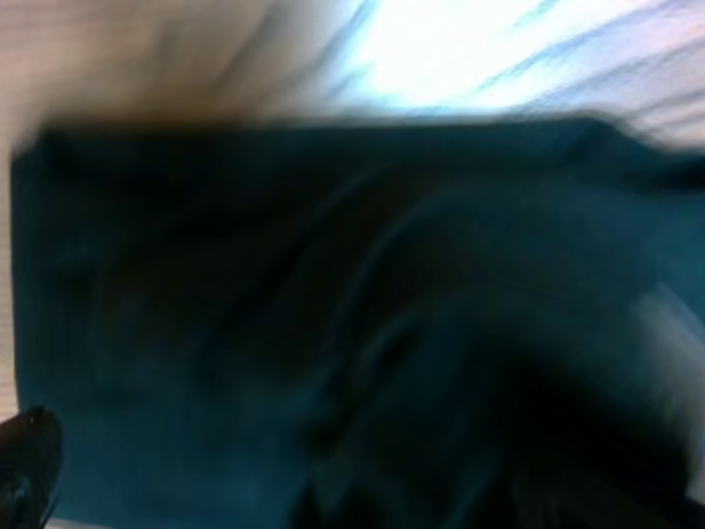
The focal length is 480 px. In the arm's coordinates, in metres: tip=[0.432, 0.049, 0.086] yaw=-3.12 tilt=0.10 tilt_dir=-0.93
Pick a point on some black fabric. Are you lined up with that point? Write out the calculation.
Black fabric: at (315, 299)
Where the gripper would land: (300, 280)
Gap right in the image ~ 0.006 m
Gap up in the image ~ -0.006 m
Image right, in the arm's axes = (cos(yaw), sin(yaw)) = (cos(-3.12), sin(-3.12)) = (-1.000, -0.022)
Image up, in the arm's axes = (-sin(yaw), cos(yaw)) = (0.022, -1.000)
Move = gap right * image right + gap up * image up = 0.006 * (-1.000, -0.022) + (-0.006) * (0.022, -1.000) = (-0.006, 0.006) m
Goal = tip + move = (0.432, 0.049) + (-0.006, 0.006) = (0.426, 0.055) m
Distance to move = sqrt((-0.006)**2 + 0.006**2) = 0.008 m
Lined up (within 0.02 m)? 0.008 < 0.02, so yes
